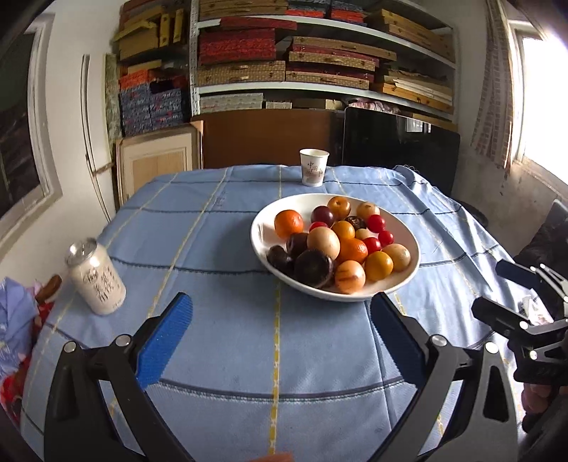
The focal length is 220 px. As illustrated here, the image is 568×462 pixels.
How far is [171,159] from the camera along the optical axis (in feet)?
3.833

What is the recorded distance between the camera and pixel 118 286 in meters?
0.221

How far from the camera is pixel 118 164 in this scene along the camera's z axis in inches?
43.90

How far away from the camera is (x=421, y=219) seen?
41.7cm

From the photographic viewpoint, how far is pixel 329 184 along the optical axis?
21.55 inches

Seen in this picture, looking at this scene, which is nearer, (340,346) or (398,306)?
(340,346)

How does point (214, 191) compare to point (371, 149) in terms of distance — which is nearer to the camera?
point (214, 191)

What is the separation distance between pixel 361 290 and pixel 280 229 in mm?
149

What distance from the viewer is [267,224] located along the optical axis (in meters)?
0.346

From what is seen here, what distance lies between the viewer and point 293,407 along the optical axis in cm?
14.9

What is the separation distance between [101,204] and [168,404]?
149.4 cm

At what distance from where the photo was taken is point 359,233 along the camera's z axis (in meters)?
0.318

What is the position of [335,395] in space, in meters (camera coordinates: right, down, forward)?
(0.050, 0.148, 0.157)

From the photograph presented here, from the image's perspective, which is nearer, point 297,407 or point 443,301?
point 297,407

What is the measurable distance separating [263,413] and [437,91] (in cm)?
186.8

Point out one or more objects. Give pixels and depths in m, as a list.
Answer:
- white bowl (405, 231): 0.323 m
- dark screen (398, 142): 1.163 m
- blue checked tablecloth (220, 249): 0.329 m
- paper cup (313, 167): 0.503 m
- white drink can (97, 281): 0.184 m

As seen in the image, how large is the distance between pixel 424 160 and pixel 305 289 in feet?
4.911

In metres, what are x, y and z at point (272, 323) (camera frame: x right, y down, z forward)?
(-0.010, 0.098, 0.227)
